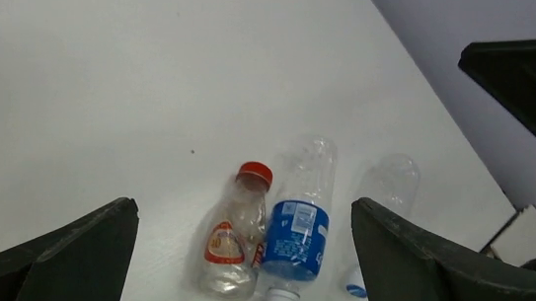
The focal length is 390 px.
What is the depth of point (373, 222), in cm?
12.1
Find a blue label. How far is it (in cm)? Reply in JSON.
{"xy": [299, 224], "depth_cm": 39.5}
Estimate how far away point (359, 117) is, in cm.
60.7
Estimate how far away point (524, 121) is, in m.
0.243
